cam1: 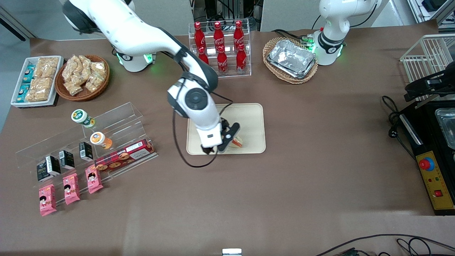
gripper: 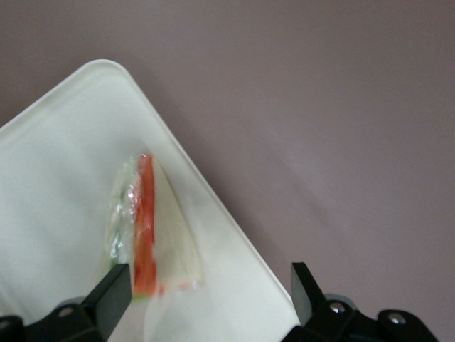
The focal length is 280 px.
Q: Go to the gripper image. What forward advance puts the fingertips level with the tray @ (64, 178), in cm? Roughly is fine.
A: 15
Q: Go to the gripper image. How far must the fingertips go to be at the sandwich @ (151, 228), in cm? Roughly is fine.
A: 12
